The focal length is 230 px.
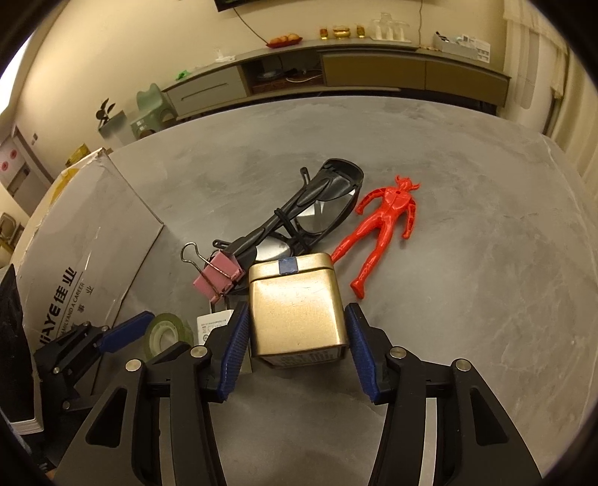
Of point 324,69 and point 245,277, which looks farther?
point 324,69

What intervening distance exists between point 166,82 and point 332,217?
84.83 inches

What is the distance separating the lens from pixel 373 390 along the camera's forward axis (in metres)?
0.07

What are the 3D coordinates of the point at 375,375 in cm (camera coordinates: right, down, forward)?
(2.8, 4.5, 6.9)

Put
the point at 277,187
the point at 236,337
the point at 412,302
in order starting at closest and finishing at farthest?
the point at 236,337 < the point at 412,302 < the point at 277,187

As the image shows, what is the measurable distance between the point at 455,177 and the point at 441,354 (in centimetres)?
17.8

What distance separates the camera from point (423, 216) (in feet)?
0.58

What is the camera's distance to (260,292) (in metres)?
0.12

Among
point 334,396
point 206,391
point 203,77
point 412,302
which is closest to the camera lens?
point 206,391

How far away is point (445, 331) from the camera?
124 millimetres

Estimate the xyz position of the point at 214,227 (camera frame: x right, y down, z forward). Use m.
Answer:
(-0.081, -0.020, 0.218)

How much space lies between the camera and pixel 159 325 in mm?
158

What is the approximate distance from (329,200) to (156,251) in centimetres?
18.9

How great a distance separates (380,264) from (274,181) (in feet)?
0.46

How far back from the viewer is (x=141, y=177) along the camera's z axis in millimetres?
339

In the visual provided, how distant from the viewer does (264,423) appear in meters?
0.12

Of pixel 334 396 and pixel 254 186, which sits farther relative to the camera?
pixel 254 186

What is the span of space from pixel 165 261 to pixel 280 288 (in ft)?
0.51

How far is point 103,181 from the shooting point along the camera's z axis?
150 mm

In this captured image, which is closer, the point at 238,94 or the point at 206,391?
the point at 206,391

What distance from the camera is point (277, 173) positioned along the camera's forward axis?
24.2 centimetres

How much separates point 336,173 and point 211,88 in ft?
4.97

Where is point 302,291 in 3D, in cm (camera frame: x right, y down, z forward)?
(0.3, 2.2, 11.1)
